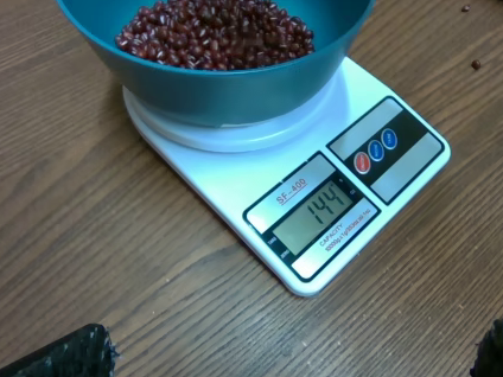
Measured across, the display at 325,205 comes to 2.0 centimeters.
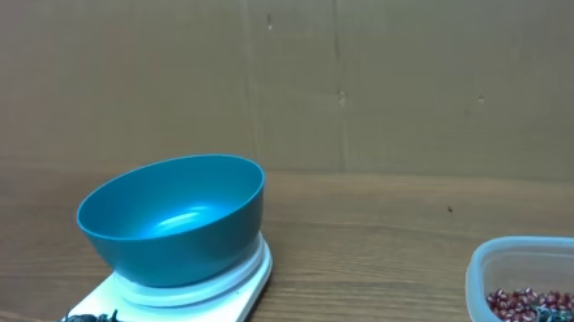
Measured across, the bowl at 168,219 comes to 13.6 centimeters.
